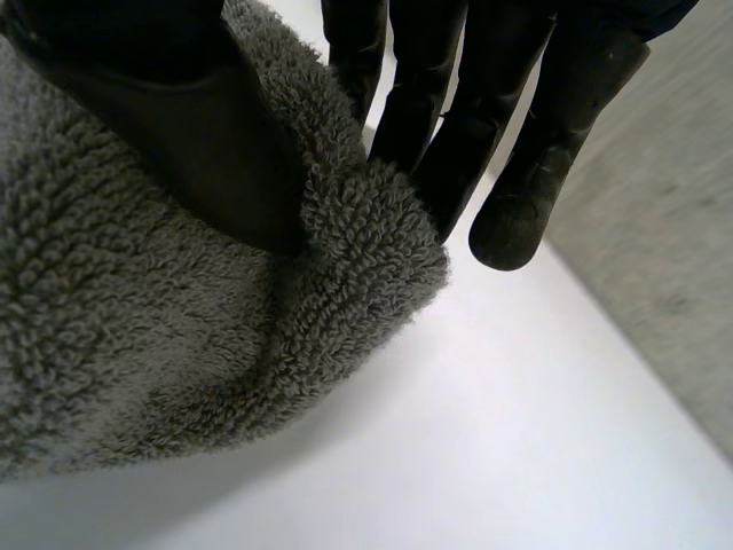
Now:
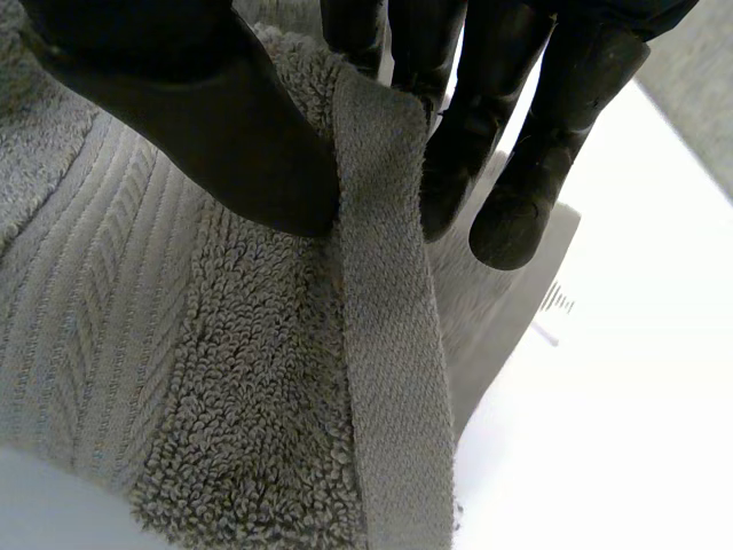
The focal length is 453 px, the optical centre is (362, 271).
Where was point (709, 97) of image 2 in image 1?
[627, 287]
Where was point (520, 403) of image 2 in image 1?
out of view
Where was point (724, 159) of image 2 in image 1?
[646, 340]
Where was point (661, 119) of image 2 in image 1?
[592, 304]
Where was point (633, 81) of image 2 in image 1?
[563, 267]
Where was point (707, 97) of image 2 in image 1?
[625, 286]
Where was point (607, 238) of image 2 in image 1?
[576, 441]
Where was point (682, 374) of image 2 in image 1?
out of view
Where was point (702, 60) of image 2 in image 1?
[617, 255]
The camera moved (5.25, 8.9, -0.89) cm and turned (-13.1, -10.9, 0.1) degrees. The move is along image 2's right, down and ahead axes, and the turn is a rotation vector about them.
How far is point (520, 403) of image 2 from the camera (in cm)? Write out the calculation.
In image 1: out of view, so can't triangulate
Depth ~ 31.6 cm
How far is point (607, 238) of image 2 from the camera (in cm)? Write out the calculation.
In image 1: (576, 441)
Lens distortion: small
Without the rotation = (576, 441) rotated by (13.1, 10.9, -0.1) degrees = (676, 342)
Shift in y = 342 - 238 = 104 px
Pixels from centre = 342 - 271 = 71 px
Depth = (focal length * move down - pixels from centre * move ahead) / shift = (453 * 8.9 - 71 * (-0.89)) / 104 = (4031.7 - (-63.19)) / 104 = 4094.89 / 104 = 39.4 cm
